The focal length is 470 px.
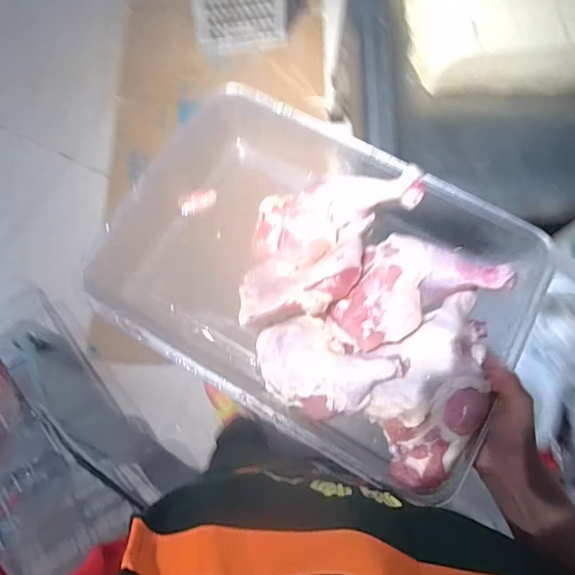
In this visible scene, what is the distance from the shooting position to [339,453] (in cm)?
41.1

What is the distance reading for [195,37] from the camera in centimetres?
185.8

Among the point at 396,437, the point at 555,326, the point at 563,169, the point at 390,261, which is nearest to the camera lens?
the point at 396,437

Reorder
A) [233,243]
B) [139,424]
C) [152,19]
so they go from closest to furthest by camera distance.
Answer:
[233,243] < [139,424] < [152,19]

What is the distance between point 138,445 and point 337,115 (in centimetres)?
132.5

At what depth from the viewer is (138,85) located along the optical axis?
1.788m

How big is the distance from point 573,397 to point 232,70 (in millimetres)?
1675

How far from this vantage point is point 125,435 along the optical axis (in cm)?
144.6

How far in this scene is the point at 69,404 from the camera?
4.875 ft

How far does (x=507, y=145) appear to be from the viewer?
95.1cm

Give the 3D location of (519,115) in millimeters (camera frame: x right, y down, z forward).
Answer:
(486, -361, 985)

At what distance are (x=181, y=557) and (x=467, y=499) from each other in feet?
1.131

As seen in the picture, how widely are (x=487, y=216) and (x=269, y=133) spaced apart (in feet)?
0.850

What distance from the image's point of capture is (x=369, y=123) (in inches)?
31.07

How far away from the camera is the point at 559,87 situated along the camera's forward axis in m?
0.926

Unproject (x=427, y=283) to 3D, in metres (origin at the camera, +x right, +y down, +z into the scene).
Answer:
(0.141, -0.004, 0.473)

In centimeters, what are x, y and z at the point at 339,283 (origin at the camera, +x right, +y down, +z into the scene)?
(5.1, -0.4, 46.0)

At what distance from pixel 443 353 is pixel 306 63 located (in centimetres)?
168.7

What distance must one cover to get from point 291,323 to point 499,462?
0.230 meters

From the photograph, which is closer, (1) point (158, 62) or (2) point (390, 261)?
(2) point (390, 261)

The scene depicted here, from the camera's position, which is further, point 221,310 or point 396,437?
point 221,310

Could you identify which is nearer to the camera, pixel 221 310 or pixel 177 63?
pixel 221 310

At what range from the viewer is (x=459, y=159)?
3.052 feet
